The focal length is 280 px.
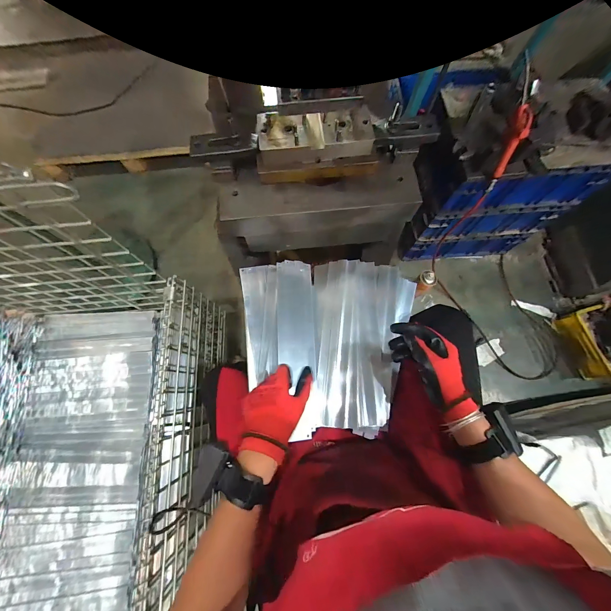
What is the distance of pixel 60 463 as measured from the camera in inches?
32.46

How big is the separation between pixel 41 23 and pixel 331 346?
2116 mm

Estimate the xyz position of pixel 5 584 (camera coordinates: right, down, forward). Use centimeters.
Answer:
(-72.5, 67.4, 67.0)

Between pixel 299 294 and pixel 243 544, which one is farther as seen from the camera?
pixel 299 294

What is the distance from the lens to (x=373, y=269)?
0.596 m

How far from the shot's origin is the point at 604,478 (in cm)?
67.6

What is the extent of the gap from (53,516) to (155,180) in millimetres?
1342

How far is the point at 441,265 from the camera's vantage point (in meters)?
1.353

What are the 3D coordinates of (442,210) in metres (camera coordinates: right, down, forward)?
(0.451, -0.312, 0.910)

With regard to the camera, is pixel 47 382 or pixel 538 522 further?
pixel 47 382

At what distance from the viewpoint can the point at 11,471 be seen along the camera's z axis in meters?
0.708

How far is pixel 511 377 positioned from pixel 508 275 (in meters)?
0.493

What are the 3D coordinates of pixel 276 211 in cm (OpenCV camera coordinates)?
(-5.2, -16.8, 49.4)

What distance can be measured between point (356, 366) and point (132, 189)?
143.7 centimetres

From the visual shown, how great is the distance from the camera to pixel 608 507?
670mm

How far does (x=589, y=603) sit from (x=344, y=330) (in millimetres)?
419

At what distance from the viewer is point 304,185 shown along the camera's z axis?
50.0cm

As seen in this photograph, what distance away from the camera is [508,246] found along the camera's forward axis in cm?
122.1

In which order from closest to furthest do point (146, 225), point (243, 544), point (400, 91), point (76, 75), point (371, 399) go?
point (243, 544) → point (371, 399) → point (400, 91) → point (146, 225) → point (76, 75)

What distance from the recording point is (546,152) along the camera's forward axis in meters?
0.760

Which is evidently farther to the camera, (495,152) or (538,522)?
(495,152)

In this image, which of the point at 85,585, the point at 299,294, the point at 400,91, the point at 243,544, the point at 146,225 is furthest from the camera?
the point at 146,225

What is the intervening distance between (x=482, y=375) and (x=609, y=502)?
0.518m
